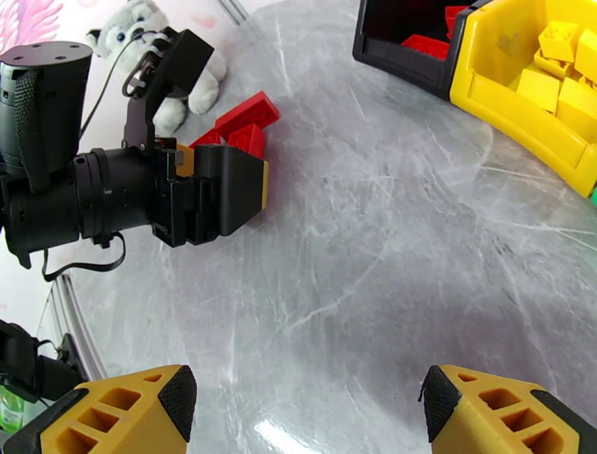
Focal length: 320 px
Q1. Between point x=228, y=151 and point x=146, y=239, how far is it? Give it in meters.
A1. 0.221 m

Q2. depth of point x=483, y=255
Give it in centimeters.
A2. 16.6 cm

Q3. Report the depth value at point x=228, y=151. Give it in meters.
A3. 0.189 m

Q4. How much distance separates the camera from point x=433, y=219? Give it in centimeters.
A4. 19.2 cm

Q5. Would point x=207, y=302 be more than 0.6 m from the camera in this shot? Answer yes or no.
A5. No

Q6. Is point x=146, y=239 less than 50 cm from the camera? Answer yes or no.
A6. Yes

